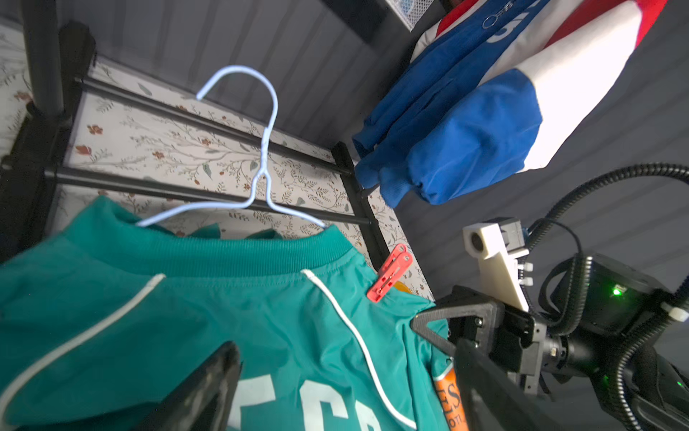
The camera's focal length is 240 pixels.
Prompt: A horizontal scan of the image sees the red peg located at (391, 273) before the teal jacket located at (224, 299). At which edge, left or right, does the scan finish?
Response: left

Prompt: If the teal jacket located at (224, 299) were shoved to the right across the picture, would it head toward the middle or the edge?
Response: the middle

